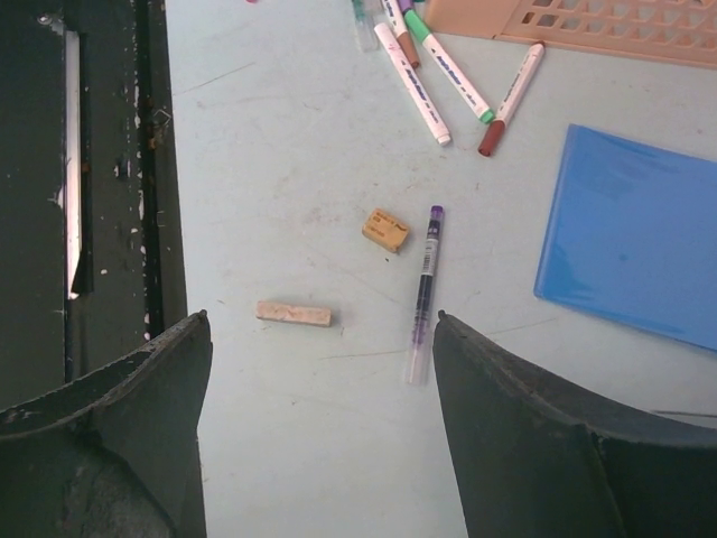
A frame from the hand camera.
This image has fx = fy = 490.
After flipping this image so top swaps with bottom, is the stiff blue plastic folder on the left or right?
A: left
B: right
B
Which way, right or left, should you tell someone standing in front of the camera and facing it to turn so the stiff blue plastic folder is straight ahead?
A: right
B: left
B
